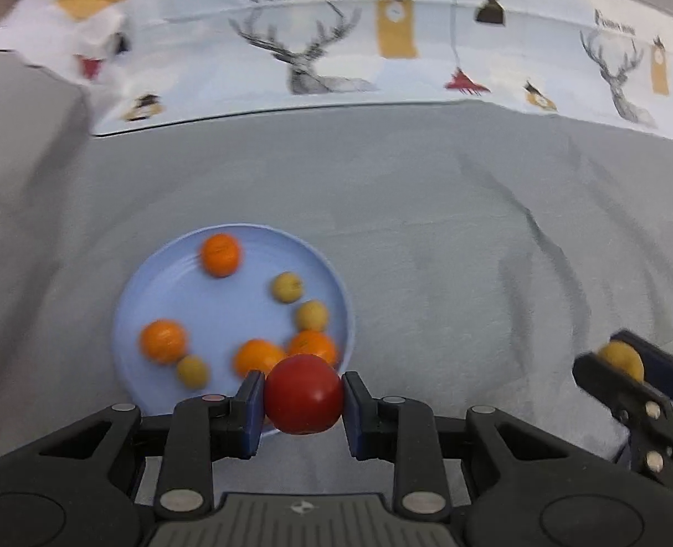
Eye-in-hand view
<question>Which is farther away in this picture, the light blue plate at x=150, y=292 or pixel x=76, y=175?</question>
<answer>Pixel x=76, y=175</answer>
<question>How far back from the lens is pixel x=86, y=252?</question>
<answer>366mm</answer>
